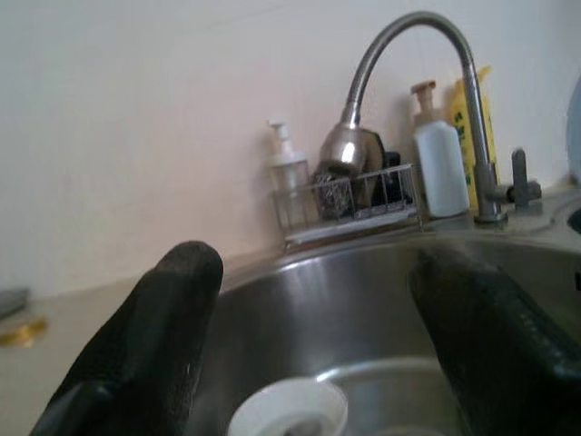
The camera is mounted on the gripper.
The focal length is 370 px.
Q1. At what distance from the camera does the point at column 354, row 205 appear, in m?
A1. 0.514 m

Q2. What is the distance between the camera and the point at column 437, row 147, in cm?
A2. 50.4 cm

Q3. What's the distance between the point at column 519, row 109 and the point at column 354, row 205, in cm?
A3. 29.4 cm

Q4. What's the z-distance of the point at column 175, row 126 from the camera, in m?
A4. 0.571 m

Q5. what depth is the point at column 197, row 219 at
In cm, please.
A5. 58.9 cm

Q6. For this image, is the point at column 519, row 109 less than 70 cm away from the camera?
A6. yes

